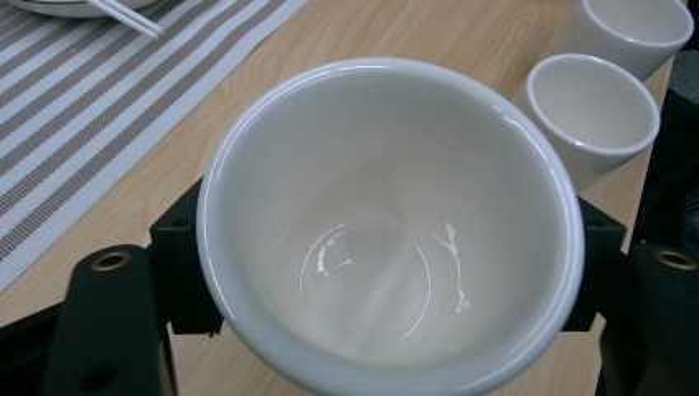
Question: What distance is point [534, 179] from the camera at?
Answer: The depth is 7.7 cm.

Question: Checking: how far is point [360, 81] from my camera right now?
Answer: I'd say 8.5 cm.

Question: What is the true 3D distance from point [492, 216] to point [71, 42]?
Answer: Around 32.4 cm.

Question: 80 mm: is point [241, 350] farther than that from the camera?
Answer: Yes.

